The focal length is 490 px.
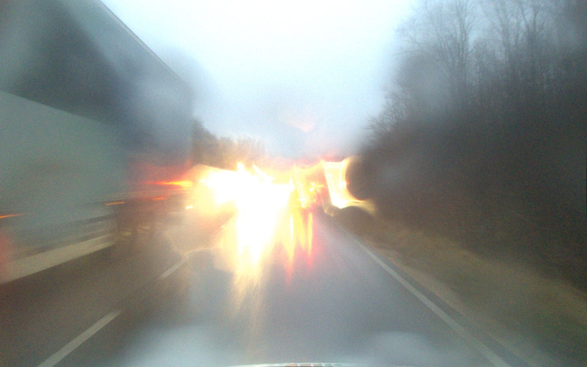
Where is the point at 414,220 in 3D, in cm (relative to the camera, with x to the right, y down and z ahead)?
(599, 194, 2540)

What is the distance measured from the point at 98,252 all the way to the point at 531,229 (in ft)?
35.1

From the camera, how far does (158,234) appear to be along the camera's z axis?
36.1ft

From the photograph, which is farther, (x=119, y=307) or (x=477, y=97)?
(x=477, y=97)

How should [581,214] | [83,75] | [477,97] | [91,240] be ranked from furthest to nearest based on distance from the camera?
[477,97]
[581,214]
[91,240]
[83,75]

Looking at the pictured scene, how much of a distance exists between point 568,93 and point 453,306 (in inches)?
389

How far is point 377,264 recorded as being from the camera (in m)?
9.69

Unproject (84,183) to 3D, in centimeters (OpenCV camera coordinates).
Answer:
(-292, 4, 673)

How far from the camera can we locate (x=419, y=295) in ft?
23.1

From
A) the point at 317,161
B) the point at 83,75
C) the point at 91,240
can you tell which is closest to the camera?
the point at 83,75

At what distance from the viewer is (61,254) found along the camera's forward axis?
6.35 m

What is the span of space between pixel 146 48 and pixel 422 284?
650 centimetres

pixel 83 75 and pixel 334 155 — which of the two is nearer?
pixel 83 75

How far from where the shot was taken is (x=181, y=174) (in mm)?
12998

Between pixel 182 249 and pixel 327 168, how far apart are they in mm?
62959

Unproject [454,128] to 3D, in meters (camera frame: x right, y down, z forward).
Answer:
(8.74, -2.78, 27.68)

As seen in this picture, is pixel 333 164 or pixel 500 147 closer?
pixel 500 147

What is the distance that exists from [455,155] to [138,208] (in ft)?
57.0

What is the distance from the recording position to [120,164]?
27.0 feet

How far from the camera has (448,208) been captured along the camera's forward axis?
766 inches

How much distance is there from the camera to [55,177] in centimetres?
587

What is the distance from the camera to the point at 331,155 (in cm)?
7343

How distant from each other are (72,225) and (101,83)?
2.09 metres
